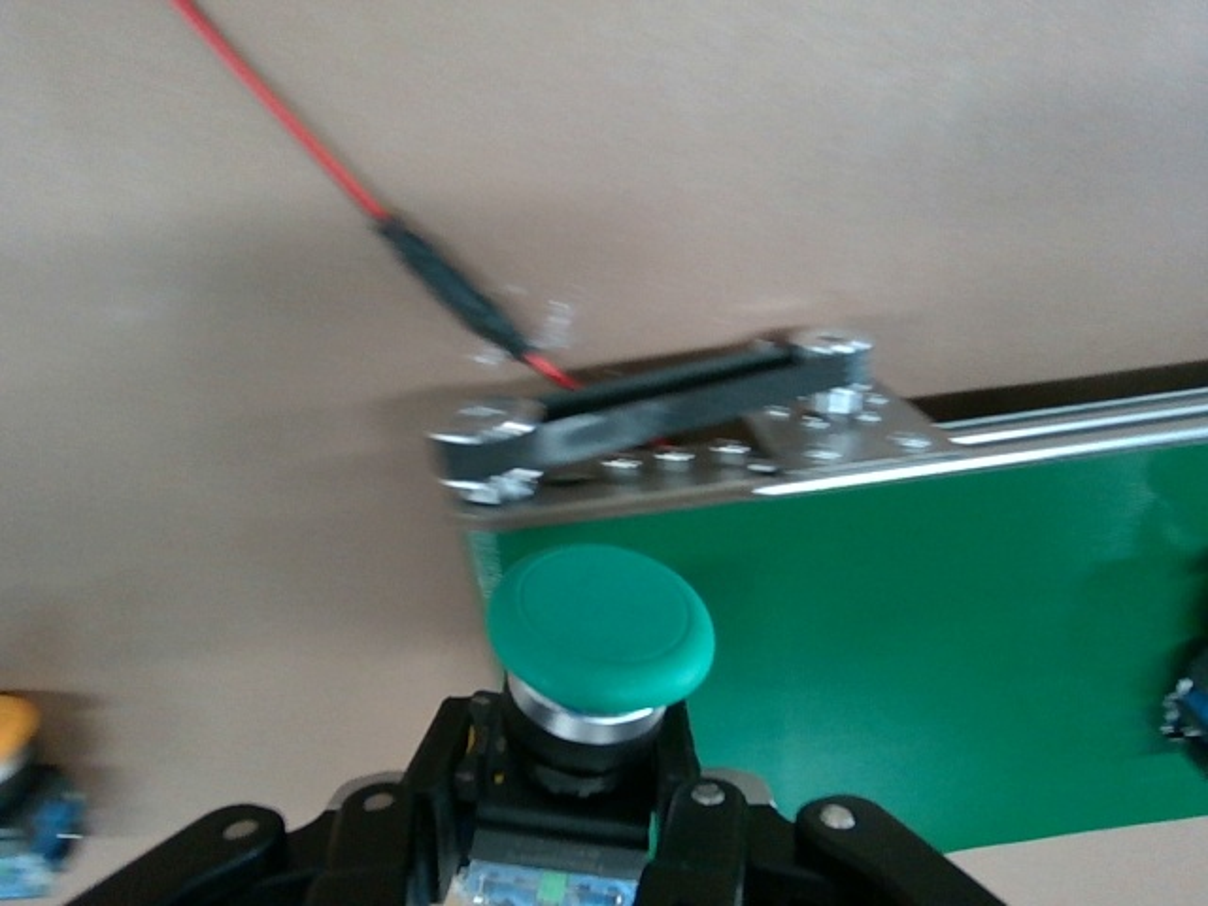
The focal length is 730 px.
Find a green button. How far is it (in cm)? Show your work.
Location: (593, 623)
Opposite edges: (487, 629), (712, 629)
Size in the image = 712 − 487 = 225 px
True size ≈ 3.9 cm
Depth = focal length × true size ÷ size in the image = 730 × 3.9 ÷ 225 = 12.7 cm
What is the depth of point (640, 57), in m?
0.207
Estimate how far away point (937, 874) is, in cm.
9.5
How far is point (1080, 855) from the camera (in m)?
0.365
